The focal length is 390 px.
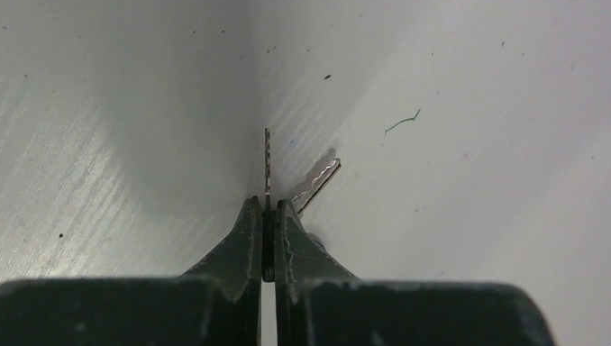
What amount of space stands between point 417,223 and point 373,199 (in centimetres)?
3.3

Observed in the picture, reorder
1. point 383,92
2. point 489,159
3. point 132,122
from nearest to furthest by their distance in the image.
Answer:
point 132,122, point 383,92, point 489,159

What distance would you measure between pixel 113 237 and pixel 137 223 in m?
0.010

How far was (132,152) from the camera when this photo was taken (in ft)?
0.405

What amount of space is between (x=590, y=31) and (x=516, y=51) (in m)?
0.038

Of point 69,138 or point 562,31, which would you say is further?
point 562,31

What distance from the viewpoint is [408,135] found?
164 millimetres

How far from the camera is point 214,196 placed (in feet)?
0.472

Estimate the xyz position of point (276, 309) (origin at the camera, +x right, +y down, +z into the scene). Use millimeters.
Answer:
(-3, 15, 44)

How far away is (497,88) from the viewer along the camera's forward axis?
0.168 m

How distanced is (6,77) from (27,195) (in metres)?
0.039

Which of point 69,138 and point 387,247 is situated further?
point 387,247

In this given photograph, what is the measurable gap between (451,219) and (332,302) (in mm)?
183

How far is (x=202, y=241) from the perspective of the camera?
5.98 inches

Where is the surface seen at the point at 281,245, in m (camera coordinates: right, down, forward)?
(-0.006, 0.018, 0.099)

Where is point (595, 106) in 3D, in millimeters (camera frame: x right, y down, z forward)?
(139, -32, 198)

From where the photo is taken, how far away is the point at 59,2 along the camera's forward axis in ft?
0.315

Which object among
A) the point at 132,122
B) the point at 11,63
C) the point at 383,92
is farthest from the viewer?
the point at 383,92

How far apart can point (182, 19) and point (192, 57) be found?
0.011 meters

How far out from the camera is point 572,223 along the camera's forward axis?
24.6 cm

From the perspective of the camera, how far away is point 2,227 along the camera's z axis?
0.392 feet

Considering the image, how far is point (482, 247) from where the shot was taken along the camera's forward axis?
225 mm

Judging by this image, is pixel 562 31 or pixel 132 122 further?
pixel 562 31
